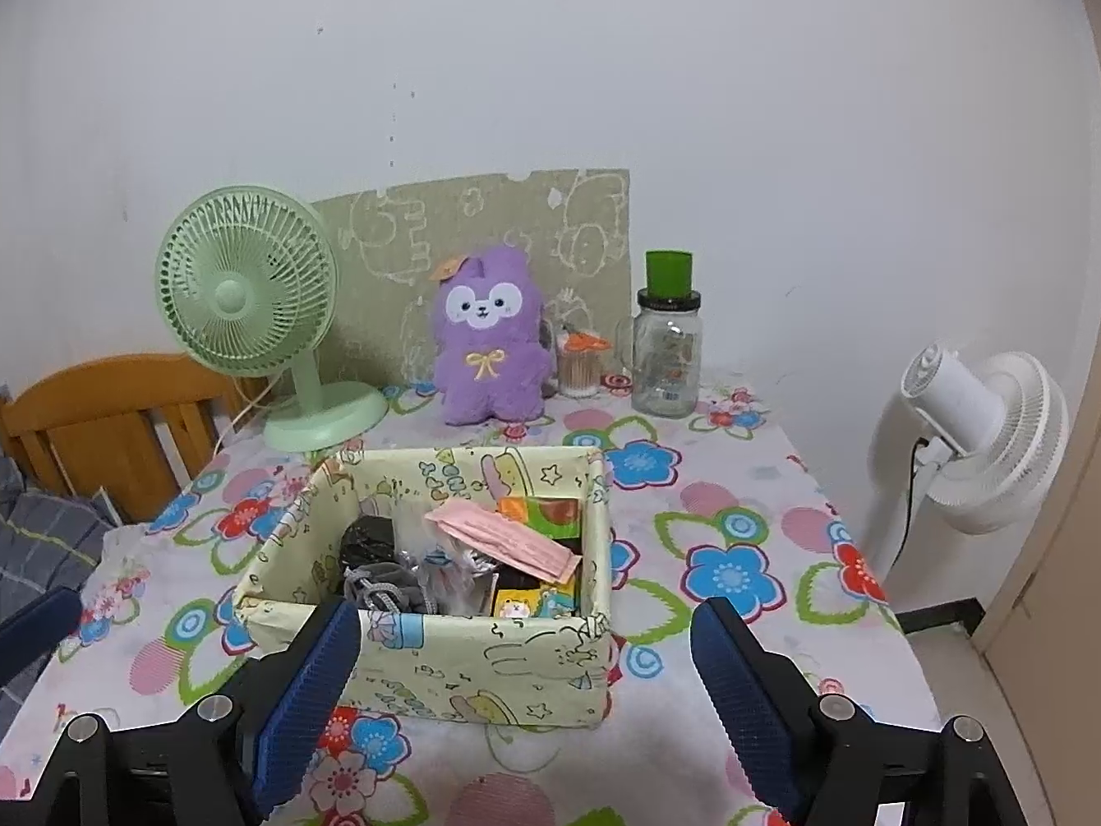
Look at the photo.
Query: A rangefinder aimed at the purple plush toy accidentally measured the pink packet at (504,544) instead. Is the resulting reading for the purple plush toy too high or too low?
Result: Too low.
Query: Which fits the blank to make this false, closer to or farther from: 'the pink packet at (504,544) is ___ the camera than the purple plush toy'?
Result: Farther from.
